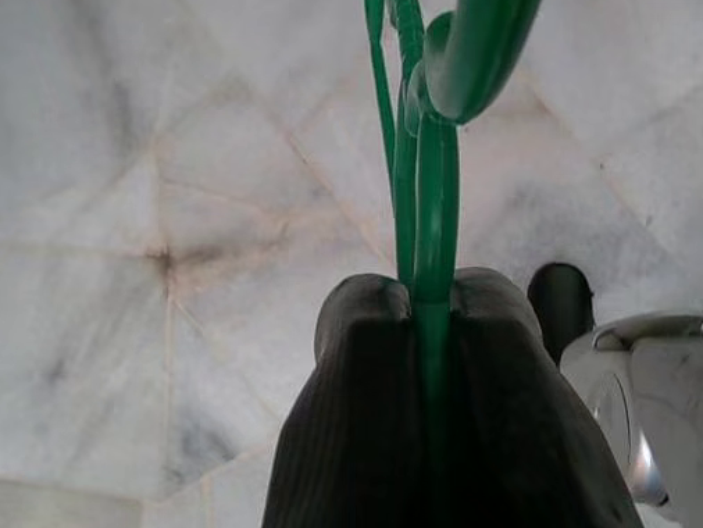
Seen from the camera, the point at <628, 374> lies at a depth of 27.6 cm.
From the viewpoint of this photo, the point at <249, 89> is 66.9 cm away.
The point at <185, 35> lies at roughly 68.0 cm from the camera.
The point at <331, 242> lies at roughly 65.9 cm from the camera.
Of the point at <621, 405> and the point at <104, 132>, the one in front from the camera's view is the point at <621, 405>.
